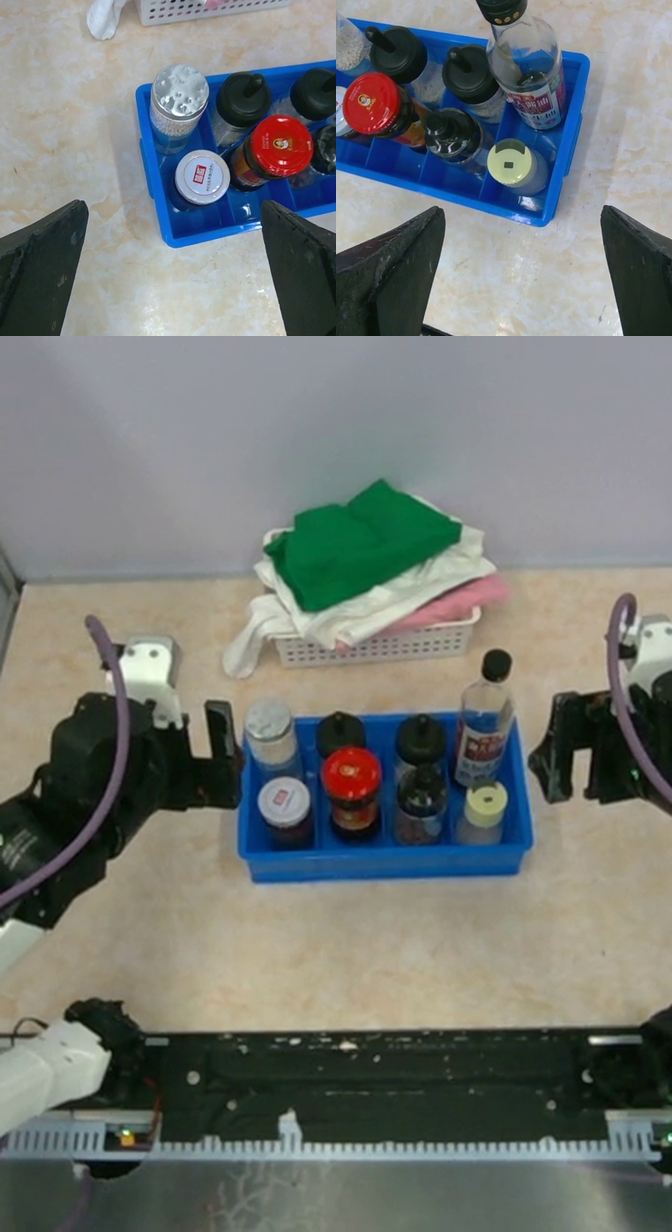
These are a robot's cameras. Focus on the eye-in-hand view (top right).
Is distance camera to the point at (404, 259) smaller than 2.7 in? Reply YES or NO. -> NO
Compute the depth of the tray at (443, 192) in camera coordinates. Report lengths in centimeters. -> I'd estimate 35 cm.
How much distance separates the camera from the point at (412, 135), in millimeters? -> About 371 mm.
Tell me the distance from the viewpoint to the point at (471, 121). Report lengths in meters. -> About 0.33 m.
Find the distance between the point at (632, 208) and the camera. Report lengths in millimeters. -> 376 mm, roughly.
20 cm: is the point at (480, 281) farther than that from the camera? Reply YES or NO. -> YES
